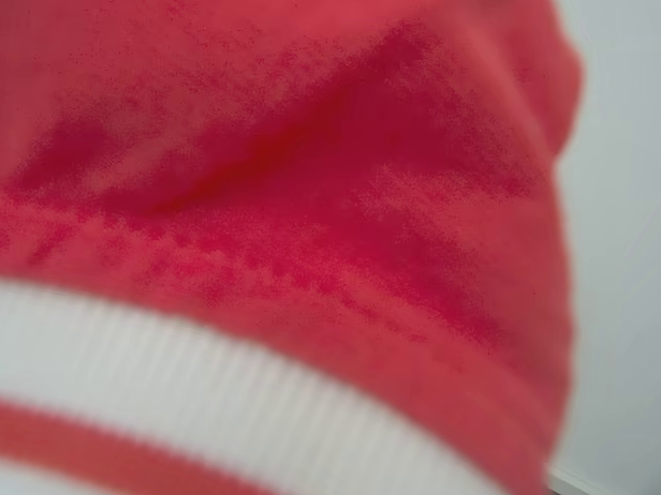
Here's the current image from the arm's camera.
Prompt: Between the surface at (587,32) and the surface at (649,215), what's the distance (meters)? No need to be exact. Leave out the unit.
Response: 0.18

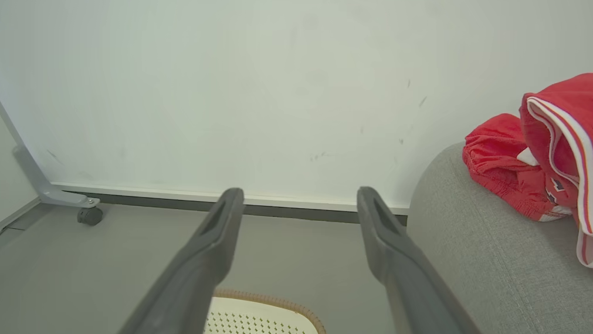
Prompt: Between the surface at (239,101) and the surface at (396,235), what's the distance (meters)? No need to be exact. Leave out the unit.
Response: 0.63

